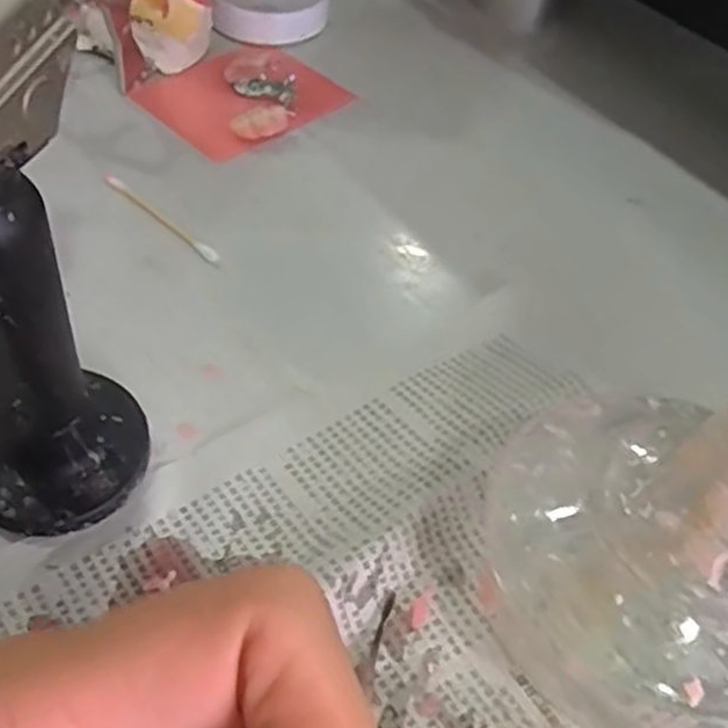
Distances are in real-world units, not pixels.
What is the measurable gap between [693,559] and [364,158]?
10.55 inches

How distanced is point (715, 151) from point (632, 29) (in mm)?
97

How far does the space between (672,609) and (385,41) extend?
392 mm

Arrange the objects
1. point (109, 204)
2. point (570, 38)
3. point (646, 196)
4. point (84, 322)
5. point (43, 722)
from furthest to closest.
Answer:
point (570, 38) > point (646, 196) > point (109, 204) > point (84, 322) > point (43, 722)

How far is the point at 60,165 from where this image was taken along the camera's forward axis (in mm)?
349

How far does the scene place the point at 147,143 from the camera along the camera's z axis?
368mm

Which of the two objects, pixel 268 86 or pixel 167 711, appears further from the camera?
pixel 268 86

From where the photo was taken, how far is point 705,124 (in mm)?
536

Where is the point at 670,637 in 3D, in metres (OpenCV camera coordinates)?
(0.066, 0.060, 0.179)

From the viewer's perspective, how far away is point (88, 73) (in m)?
0.404

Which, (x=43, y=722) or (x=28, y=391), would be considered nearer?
(x=43, y=722)

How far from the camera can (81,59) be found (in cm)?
39.8

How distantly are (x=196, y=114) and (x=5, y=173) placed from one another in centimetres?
26.0

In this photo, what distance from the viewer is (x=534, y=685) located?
228mm

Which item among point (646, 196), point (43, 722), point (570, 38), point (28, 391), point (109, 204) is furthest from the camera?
point (570, 38)

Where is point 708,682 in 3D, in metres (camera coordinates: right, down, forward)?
(0.074, 0.069, 0.177)

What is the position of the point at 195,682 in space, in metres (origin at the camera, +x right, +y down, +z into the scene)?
(-0.021, 0.040, 0.097)

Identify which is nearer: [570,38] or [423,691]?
[423,691]

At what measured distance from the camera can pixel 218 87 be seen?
16.14 inches

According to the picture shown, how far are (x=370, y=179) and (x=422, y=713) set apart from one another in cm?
25.0

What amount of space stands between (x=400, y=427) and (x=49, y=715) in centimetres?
19.5

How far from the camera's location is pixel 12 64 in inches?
6.04

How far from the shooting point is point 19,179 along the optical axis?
16.7cm
